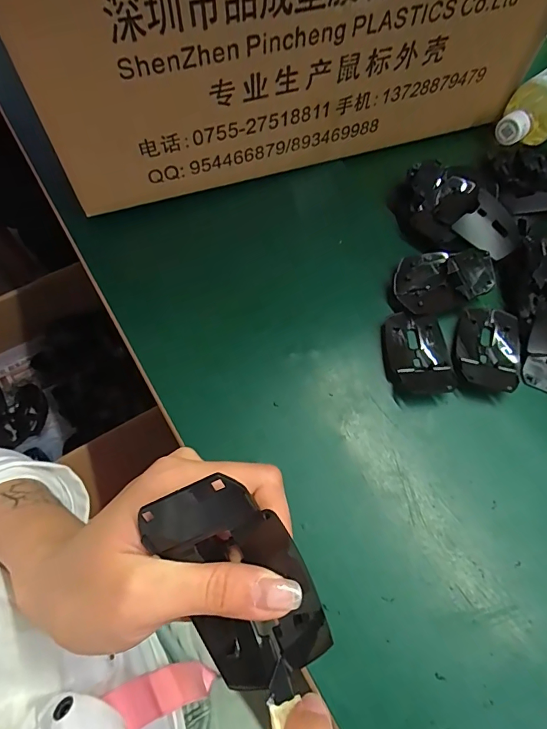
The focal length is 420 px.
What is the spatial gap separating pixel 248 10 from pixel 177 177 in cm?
14.9

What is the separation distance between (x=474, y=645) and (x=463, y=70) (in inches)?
20.31

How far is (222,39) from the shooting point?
32.4 cm

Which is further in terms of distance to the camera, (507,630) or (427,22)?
(427,22)

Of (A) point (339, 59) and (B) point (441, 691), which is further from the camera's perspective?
(A) point (339, 59)

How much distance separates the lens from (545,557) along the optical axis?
0.301 metres

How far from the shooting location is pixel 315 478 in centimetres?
32.7

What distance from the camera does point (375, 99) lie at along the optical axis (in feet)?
1.384

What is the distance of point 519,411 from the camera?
1.133 feet

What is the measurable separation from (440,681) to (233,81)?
474 mm

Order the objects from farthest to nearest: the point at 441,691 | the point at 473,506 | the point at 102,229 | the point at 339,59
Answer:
the point at 102,229, the point at 339,59, the point at 473,506, the point at 441,691

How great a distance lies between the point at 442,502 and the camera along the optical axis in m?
0.318

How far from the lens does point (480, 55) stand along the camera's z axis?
42.3 centimetres

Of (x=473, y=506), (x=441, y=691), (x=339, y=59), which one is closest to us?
(x=441, y=691)

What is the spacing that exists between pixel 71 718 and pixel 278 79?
1.629ft

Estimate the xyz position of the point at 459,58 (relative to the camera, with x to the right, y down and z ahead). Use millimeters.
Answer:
(185, -305, 417)

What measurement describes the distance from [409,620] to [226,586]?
19.8 cm

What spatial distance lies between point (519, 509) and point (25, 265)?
116.4 centimetres

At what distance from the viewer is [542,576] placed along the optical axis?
0.972 ft

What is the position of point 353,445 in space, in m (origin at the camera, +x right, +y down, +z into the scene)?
(0.064, 0.065, 0.336)

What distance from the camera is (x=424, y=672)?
274 mm

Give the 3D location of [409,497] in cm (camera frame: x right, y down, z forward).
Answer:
(10.3, 10.1, 31.9)

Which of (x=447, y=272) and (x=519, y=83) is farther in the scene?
(x=519, y=83)
